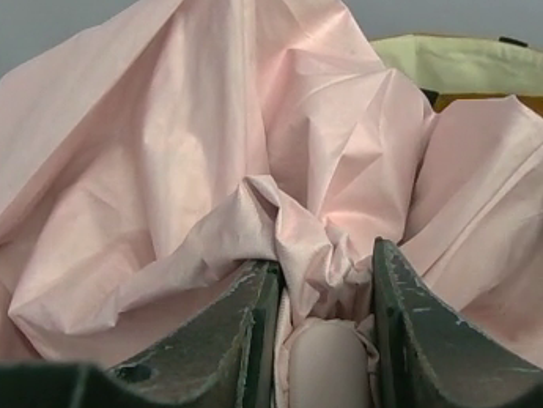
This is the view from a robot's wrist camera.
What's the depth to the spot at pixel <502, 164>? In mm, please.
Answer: I'd say 195 millimeters.
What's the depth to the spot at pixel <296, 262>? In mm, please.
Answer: I'd say 138 millimeters.
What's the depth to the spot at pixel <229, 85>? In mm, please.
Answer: I'd say 215 millimeters.
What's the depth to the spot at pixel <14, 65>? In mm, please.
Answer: I'd say 755 millimeters.
